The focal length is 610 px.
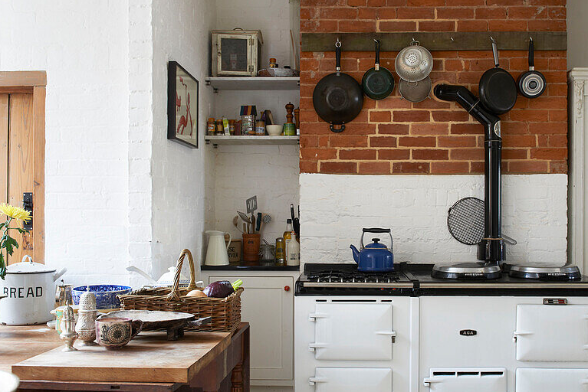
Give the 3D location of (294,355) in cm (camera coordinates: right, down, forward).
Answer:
(0, 82, 309)

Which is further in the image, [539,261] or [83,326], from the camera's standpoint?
[539,261]

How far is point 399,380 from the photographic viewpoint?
300cm

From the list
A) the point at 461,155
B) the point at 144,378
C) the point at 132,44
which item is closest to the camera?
the point at 144,378

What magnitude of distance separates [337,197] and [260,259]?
731 millimetres

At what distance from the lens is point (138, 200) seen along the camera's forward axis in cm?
300

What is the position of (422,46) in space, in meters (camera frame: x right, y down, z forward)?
(0.74, -0.87, 3.51)

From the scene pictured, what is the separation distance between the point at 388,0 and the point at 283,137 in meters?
1.03

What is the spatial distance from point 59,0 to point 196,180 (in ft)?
3.92

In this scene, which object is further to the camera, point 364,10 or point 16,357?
point 364,10

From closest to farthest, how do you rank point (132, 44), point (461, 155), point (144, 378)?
point (144, 378), point (132, 44), point (461, 155)

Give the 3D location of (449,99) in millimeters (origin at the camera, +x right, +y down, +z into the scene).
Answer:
(904, -558, 3503)

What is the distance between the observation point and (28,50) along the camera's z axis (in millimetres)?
3256

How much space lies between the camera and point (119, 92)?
3.17 metres

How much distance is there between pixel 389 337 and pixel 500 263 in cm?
87

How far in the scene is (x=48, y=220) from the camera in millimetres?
3196

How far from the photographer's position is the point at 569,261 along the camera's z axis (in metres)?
3.56

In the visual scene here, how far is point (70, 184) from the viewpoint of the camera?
3.19 m

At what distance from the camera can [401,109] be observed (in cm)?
359

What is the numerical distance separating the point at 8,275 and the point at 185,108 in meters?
1.25

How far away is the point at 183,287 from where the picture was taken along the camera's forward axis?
258cm

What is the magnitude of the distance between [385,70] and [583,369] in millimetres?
1950
